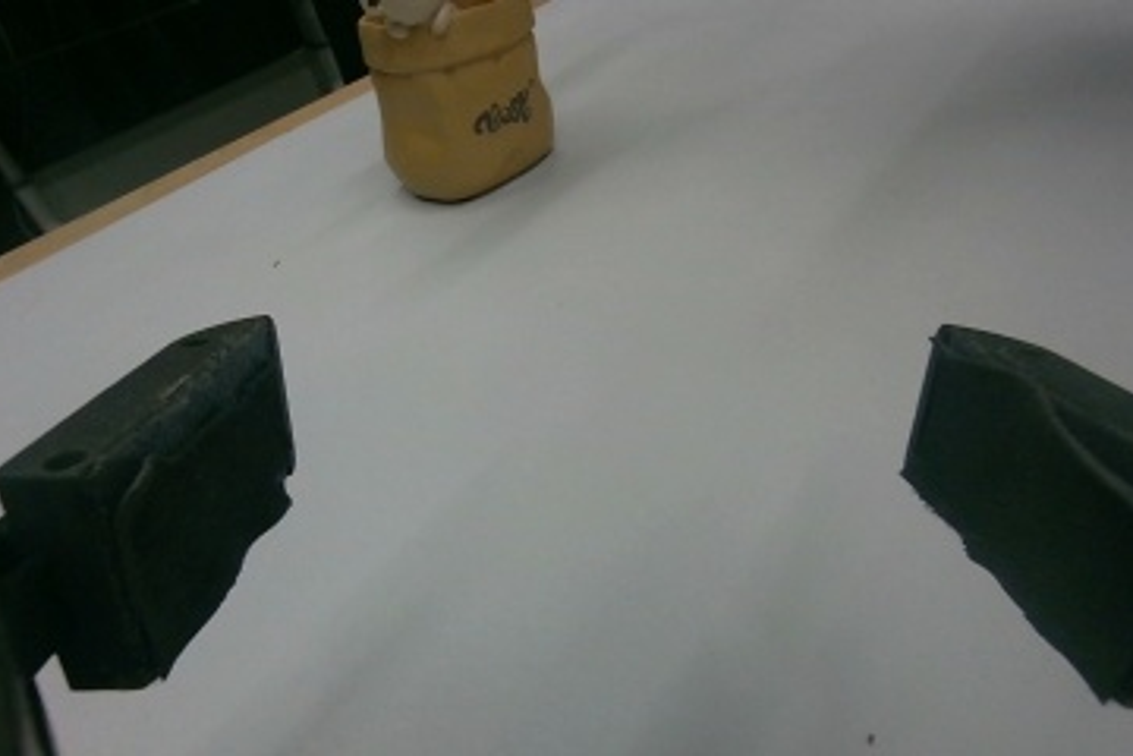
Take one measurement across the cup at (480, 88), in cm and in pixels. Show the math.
True size ≈ 7.4 cm
Edges: (378, 107), (539, 78)
Size in pixels = √((539 - 378)² + (107 - 78)²) = 164 px
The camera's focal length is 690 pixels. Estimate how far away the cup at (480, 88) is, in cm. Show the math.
Distance from the camera = focal length · true size / size in pixels = 690 · 7.4 / 164 = 31.1 cm
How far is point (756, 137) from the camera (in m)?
0.322
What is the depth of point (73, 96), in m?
1.413
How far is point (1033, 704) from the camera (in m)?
0.127
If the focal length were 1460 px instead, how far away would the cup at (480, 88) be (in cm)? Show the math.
Distance from the camera = focal length · true size / size in pixels = 1460 · 7.4 / 164 = 65.9 cm
